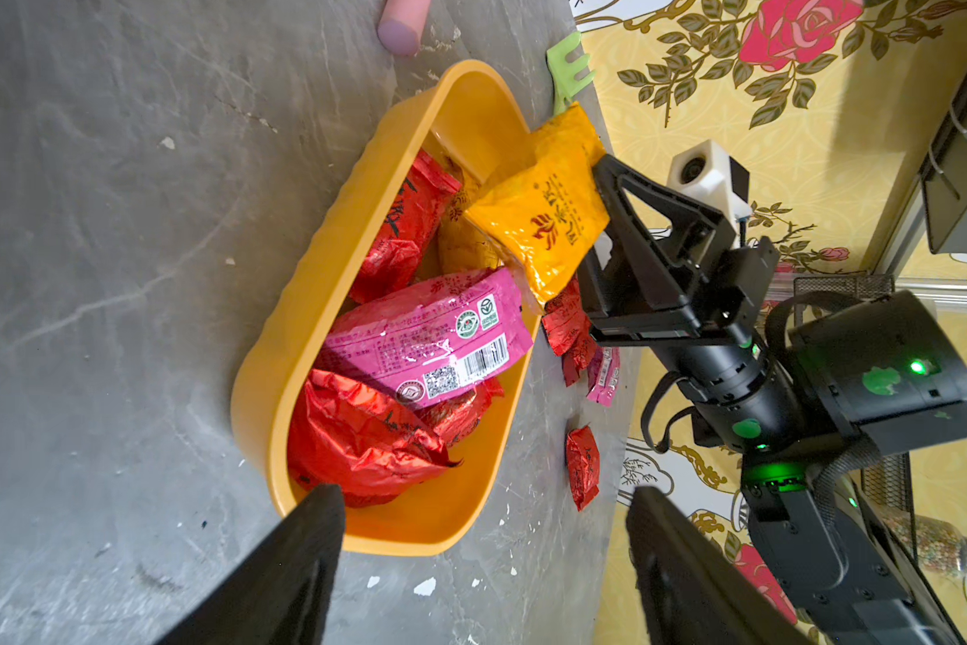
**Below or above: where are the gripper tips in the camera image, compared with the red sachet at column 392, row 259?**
Below.

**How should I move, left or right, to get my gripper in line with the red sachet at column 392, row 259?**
Left.

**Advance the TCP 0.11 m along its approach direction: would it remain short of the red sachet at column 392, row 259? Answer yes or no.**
Yes.

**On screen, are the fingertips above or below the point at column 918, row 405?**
Below.

